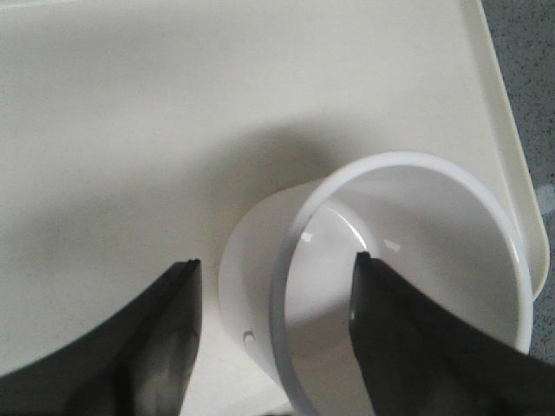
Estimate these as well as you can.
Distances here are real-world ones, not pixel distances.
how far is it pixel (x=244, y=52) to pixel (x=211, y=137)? I get 4.6 cm.
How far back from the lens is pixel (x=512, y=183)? About 26.0 cm from the camera.
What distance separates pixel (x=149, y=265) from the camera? Approximately 18.5 cm.
